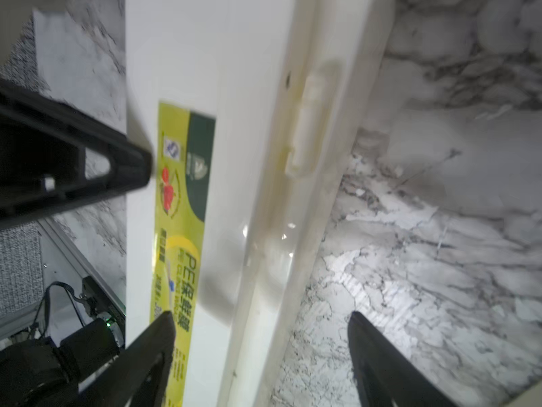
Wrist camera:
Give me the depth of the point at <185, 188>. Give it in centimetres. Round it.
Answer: Looks like 10cm.
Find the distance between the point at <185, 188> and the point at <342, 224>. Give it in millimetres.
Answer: Looks like 105mm.
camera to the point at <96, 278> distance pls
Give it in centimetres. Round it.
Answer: About 38cm.
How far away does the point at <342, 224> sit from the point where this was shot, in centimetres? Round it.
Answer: 16cm from the camera.
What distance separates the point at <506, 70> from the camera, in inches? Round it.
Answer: Looks like 4in.
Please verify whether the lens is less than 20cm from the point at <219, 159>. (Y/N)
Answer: Y
